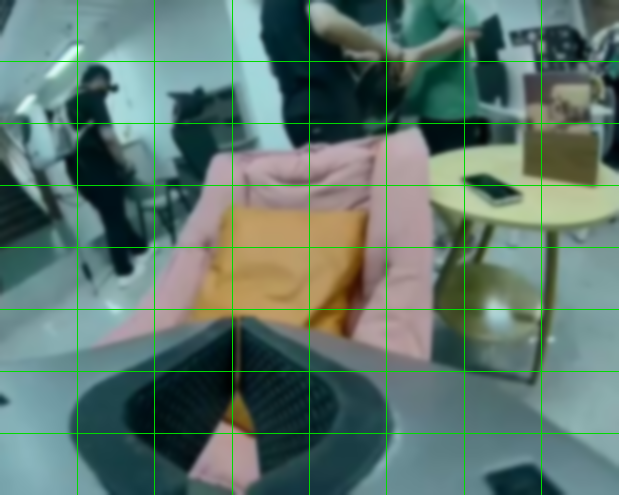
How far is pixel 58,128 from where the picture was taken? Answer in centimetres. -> Its depth is about 97 cm.
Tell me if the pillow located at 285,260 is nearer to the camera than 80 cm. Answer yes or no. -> yes
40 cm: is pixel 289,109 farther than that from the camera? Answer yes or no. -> yes
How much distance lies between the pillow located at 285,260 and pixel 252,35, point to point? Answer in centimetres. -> Somewhere around 280 cm.
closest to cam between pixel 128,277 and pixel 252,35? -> The closer one is pixel 128,277.
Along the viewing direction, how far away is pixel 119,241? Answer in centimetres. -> I'd estimate 157 cm.
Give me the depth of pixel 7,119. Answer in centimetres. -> Pixel 7,119 sits about 253 cm away.
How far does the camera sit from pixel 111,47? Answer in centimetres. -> I'd estimate 212 cm.
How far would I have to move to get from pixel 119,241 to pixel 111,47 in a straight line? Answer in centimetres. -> approx 294 cm
